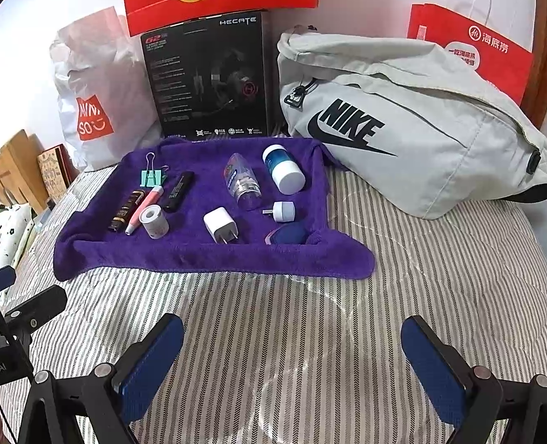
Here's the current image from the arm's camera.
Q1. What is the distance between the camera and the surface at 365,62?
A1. The depth is 0.283 m.

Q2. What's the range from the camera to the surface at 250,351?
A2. The depth is 0.199 m.

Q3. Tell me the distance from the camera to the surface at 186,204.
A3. Its depth is about 0.329 m.

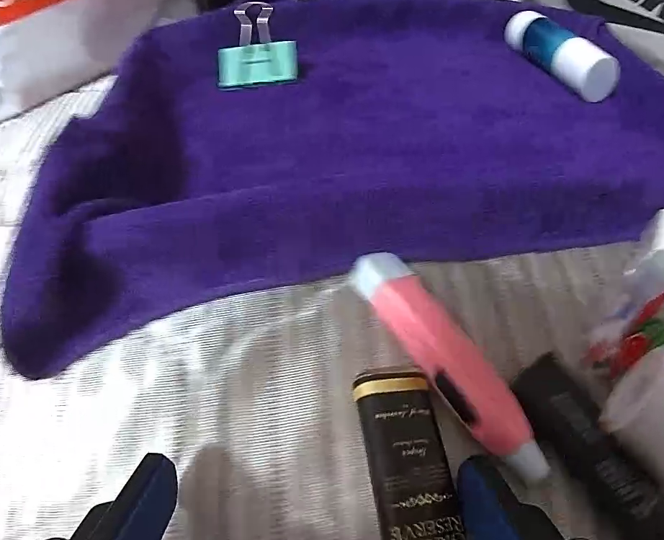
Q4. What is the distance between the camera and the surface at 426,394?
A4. The depth is 0.121 m.

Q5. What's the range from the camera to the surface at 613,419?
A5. The depth is 0.102 m.

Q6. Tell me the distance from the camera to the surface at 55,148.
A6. Its depth is about 0.140 m.

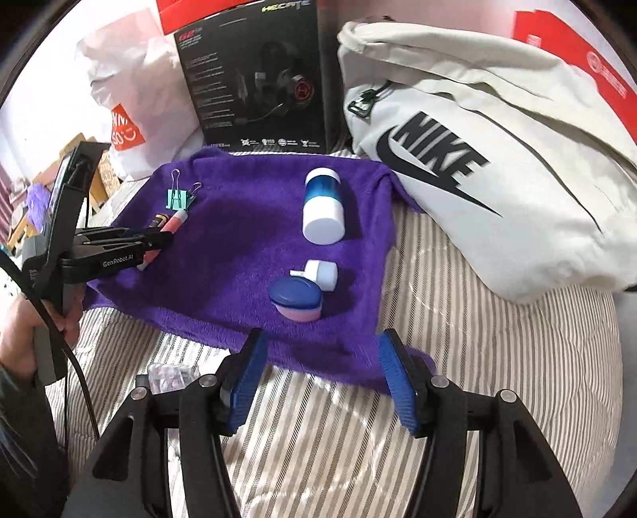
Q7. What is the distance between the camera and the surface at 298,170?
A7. The depth is 0.258 m.

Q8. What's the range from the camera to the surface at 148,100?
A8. The depth is 0.217 m.

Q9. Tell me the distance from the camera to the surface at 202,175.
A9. Its depth is about 0.286 m.

